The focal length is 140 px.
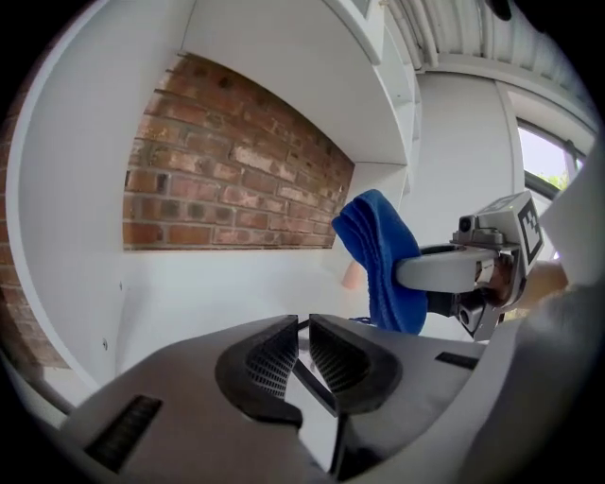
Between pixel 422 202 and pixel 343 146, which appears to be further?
pixel 422 202

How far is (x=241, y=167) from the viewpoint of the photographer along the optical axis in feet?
1.143

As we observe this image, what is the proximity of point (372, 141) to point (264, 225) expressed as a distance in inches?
17.92

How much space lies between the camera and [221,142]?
286 millimetres

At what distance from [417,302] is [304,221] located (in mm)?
522

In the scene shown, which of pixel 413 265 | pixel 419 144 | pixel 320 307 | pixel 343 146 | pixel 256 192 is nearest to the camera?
pixel 413 265

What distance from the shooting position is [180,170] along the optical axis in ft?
0.809

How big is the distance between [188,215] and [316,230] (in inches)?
19.91

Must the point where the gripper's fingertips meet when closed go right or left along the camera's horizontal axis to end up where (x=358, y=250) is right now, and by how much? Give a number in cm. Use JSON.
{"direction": "right", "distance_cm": 4.3}

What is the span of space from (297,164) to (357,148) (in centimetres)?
23.6

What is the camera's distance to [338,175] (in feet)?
2.151

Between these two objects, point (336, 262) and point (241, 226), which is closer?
point (241, 226)

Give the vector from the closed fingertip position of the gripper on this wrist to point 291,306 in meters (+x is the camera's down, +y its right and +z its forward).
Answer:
(0.097, -0.035, 0.207)

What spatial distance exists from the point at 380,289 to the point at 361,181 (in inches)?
22.79

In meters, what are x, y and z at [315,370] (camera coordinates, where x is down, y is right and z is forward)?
(0.185, 0.018, 0.166)

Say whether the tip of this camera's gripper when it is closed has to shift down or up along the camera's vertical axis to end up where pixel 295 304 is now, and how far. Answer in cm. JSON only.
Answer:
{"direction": "down", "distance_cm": 9.7}

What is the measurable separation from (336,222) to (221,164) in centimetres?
34.5

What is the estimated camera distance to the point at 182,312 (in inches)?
7.72

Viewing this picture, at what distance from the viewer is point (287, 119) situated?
378 millimetres

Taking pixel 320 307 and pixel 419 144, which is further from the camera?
pixel 419 144

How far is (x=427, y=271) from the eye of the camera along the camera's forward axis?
92 millimetres

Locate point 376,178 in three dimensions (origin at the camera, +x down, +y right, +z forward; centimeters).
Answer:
(-26.4, 30.0, 51.5)

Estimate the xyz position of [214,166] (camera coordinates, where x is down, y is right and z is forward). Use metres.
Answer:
(-0.190, -0.222, 0.299)

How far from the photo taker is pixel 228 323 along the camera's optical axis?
217mm

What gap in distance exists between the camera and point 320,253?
1.990 ft

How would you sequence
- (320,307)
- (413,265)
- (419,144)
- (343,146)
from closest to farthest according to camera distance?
1. (413,265)
2. (320,307)
3. (343,146)
4. (419,144)

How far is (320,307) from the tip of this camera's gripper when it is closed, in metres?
0.259
